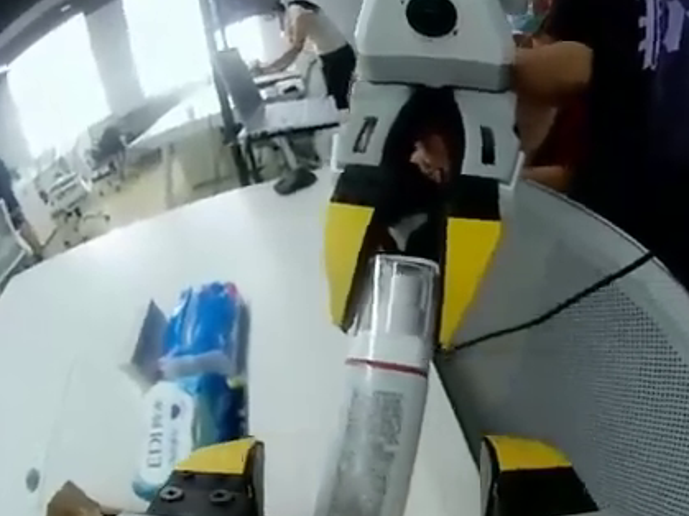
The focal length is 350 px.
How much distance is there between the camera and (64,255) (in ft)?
2.569

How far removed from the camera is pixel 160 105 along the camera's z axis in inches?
160.36

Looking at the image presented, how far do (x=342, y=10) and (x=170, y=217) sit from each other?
3.967 metres

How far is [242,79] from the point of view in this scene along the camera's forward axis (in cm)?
94.5

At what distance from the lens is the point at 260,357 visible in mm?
414

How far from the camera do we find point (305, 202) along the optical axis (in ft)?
2.354

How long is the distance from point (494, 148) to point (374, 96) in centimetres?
6.5

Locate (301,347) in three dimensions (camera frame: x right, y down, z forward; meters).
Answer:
(-0.054, 0.110, 0.419)

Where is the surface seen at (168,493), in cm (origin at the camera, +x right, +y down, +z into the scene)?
(-4.8, 6.0, 6.7)

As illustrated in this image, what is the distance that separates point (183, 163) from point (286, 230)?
2139mm

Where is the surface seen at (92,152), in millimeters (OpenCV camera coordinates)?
(-3288, -1462, 3529)

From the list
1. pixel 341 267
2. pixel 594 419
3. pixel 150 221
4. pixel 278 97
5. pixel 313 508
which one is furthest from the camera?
pixel 278 97

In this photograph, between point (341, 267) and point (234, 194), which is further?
point (234, 194)

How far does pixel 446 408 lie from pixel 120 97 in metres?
5.437

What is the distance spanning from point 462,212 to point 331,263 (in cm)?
5.3

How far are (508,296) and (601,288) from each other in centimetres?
9.6

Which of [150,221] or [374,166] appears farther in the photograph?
[150,221]

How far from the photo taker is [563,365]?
0.237 metres

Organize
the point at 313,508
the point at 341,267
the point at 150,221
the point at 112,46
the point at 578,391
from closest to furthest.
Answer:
the point at 341,267 < the point at 578,391 < the point at 313,508 < the point at 150,221 < the point at 112,46

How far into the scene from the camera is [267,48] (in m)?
3.911

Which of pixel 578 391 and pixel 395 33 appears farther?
pixel 578 391

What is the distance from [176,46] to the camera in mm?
3735

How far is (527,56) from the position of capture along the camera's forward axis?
21.2 centimetres
